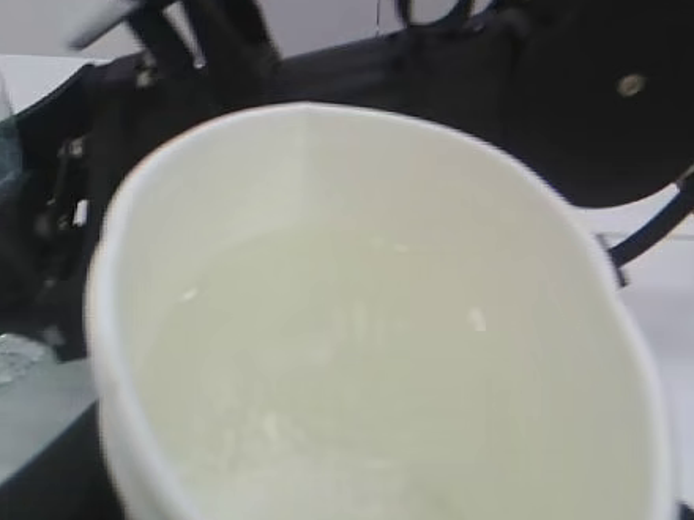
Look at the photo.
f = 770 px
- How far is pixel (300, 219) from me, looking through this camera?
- 12.6 cm
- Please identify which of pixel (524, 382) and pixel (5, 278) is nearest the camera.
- pixel (524, 382)
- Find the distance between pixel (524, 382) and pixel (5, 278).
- 16.0 cm
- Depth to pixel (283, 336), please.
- 13.6 cm
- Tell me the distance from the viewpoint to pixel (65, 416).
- 26.5 cm
